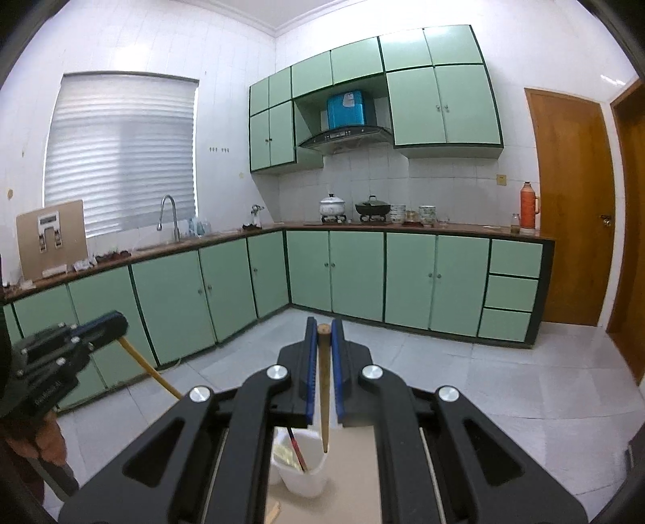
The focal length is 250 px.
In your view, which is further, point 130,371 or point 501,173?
point 501,173

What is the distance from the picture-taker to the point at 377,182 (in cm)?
215.0

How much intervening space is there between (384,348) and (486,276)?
0.834 metres

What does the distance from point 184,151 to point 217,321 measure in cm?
149.7

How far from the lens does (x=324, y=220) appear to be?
7.192 feet

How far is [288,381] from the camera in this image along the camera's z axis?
79 mm

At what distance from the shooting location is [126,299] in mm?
1105

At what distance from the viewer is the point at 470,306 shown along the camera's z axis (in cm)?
142.8

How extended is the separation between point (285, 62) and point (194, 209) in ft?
7.138

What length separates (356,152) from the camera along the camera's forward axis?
2.193 m

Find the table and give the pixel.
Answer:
[355, 476]

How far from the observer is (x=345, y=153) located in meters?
2.256

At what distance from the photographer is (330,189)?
2443 mm

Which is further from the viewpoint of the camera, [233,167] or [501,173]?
[233,167]

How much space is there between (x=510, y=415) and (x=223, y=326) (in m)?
1.908

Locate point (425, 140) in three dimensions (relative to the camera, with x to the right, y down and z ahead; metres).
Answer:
(0.694, -0.839, 1.437)

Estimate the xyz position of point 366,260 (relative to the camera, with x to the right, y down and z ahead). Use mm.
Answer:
(316, -25, 1806)
